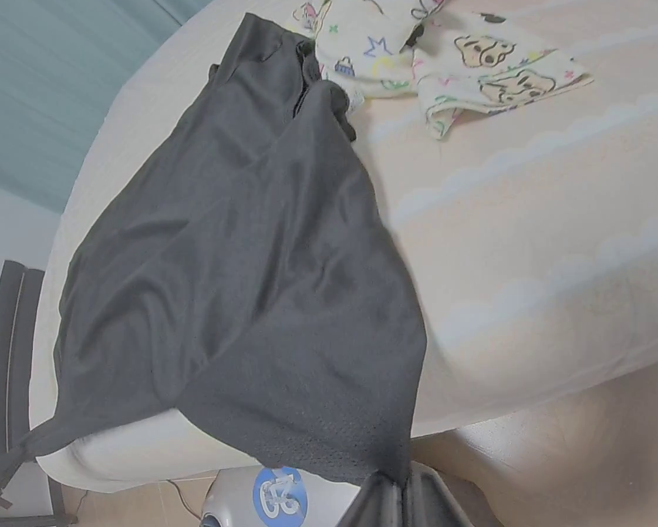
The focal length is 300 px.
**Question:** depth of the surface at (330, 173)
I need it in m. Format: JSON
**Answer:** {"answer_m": 0.196}

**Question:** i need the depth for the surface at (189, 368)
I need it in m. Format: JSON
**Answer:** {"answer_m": 0.214}

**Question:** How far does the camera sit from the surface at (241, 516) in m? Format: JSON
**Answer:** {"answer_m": 0.344}

